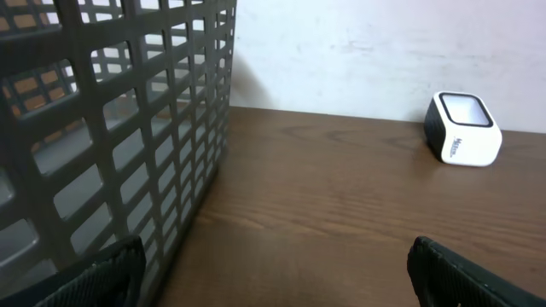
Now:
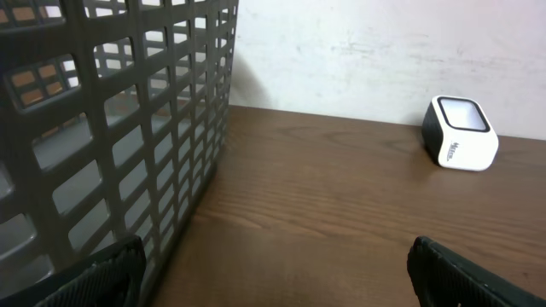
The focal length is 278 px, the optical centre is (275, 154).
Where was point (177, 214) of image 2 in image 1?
[179, 216]
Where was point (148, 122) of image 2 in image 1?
[148, 125]
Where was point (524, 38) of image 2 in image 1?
[526, 31]
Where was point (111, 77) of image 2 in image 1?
[109, 81]
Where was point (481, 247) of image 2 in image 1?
[486, 243]
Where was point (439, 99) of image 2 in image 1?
[441, 95]
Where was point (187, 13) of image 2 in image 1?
[184, 15]
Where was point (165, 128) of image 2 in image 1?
[165, 130]
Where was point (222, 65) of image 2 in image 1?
[221, 66]
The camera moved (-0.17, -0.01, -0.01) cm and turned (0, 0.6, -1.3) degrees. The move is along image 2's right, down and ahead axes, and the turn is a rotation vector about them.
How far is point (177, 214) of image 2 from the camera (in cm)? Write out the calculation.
In image 1: (179, 216)
Lens distortion: small
Without the rotation = (179, 216) rotated by (0, -0.6, 1.3) degrees = (174, 214)
Shift in x = 174 - 177 = -3 px, too small to triangulate
Estimated depth: about 26.0 cm
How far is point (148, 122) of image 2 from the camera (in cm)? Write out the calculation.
In image 1: (148, 125)
Lens distortion: small
Without the rotation = (148, 125) rotated by (0, -0.6, 1.3) degrees = (145, 122)
Shift in x = 145 - 148 = -3 px, too small to triangulate
Estimated depth: about 17.0 cm
